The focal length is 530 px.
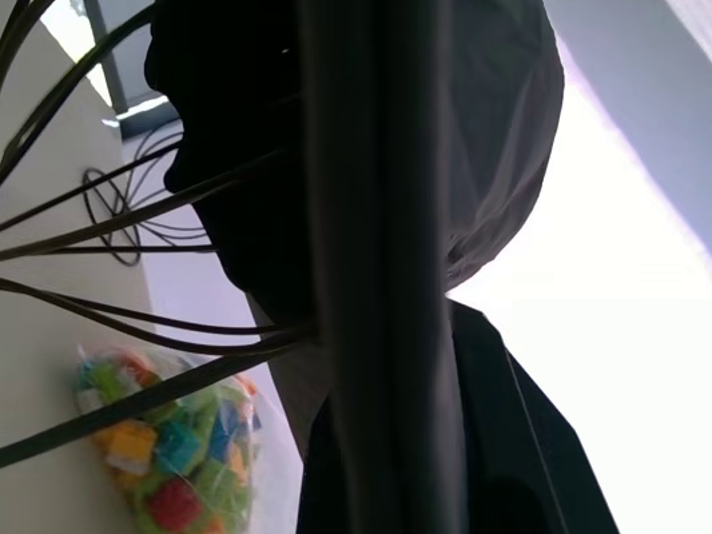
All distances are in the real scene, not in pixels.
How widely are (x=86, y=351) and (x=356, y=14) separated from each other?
0.457 m

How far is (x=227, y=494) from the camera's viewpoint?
0.414m

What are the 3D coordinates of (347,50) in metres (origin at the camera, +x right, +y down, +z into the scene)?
(-0.001, -0.022, 0.053)

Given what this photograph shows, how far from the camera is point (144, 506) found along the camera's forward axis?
1.284 ft

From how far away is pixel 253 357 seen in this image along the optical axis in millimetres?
159

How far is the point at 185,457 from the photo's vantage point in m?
0.394

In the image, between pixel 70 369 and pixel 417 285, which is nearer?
pixel 417 285

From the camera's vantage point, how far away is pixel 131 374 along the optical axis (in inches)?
15.53

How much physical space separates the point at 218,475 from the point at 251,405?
7.7 centimetres

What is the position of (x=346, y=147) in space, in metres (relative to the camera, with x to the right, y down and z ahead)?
(-0.001, -0.012, 0.054)

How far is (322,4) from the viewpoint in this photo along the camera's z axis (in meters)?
0.053

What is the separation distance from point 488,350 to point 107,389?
0.380 metres

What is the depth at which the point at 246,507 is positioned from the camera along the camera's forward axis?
1.428ft

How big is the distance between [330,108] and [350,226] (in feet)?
0.040

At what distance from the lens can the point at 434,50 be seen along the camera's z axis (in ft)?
0.179

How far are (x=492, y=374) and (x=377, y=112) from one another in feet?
0.127

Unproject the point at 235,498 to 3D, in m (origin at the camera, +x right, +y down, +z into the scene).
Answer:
(-0.098, 0.189, 0.420)

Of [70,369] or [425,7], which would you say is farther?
[70,369]

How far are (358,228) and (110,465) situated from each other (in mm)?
412

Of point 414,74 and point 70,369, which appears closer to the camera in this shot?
point 414,74

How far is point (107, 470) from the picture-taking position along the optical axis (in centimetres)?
39.2
